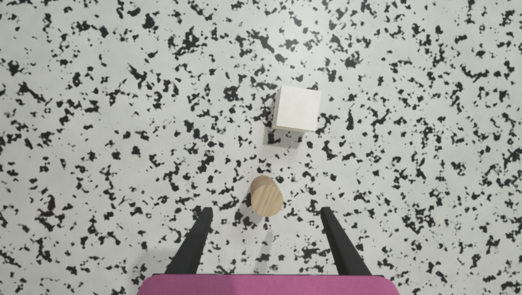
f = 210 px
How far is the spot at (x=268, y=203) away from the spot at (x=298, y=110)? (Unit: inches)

Roughly 3.1 inches

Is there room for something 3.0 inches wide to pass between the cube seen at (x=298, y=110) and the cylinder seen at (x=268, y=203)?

No

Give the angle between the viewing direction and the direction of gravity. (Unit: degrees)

Roughly 4°

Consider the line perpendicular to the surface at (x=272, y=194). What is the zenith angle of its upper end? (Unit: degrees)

Roughly 0°

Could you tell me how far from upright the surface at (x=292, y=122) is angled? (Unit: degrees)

Roughly 90°

